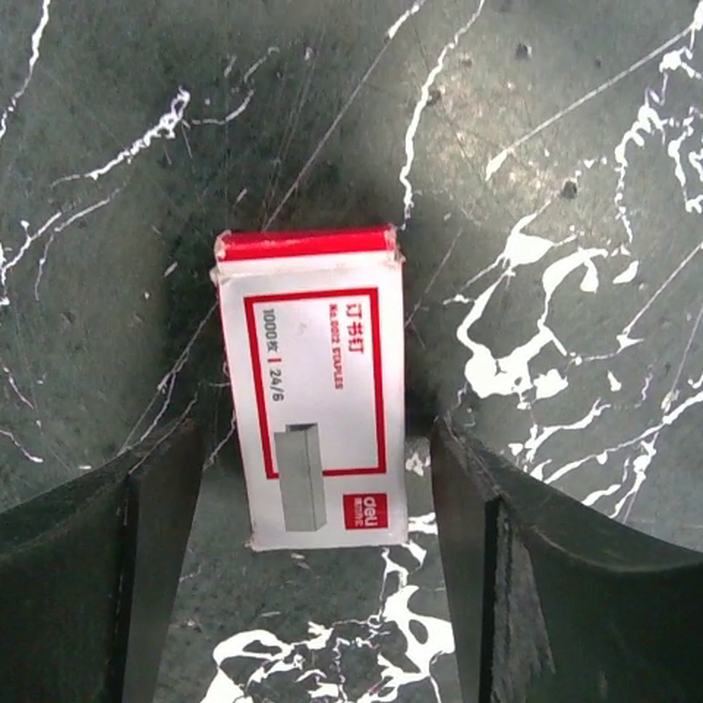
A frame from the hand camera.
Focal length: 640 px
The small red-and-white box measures 3.6 centimetres across.
